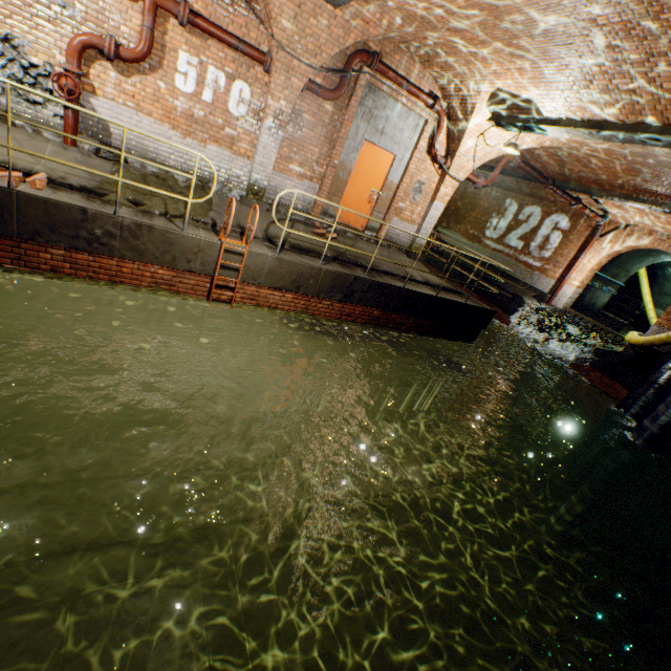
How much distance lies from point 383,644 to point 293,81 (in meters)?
11.3

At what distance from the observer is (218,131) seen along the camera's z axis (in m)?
7.18

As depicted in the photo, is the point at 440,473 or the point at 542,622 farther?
the point at 440,473

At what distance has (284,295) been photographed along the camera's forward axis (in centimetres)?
739

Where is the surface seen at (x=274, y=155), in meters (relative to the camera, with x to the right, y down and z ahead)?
(-1.40, -4.12, 7.68)

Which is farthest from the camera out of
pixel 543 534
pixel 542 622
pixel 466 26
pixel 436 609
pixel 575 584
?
pixel 543 534

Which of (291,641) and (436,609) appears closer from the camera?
(291,641)

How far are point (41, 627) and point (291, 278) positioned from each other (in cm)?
685

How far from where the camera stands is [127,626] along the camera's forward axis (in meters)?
5.30

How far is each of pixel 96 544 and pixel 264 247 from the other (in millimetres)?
6194

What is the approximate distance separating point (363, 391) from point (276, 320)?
4.03 metres

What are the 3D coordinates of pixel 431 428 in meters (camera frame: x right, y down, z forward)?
(3.48, 3.36, 12.16)

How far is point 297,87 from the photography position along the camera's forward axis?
706cm

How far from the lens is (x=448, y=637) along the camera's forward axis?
691 centimetres

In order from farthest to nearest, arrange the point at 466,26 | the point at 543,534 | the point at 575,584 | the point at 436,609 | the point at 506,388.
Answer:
the point at 506,388
the point at 543,534
the point at 575,584
the point at 436,609
the point at 466,26

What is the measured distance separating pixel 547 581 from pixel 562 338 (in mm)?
8765

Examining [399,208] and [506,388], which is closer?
[399,208]

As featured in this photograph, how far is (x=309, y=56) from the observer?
22.0ft

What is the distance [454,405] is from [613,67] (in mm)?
12542

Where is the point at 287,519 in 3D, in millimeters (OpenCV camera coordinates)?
(-1091, 4208, 7672)

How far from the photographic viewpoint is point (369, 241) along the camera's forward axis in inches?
395

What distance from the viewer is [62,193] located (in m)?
5.30

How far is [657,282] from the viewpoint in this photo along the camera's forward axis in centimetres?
2030
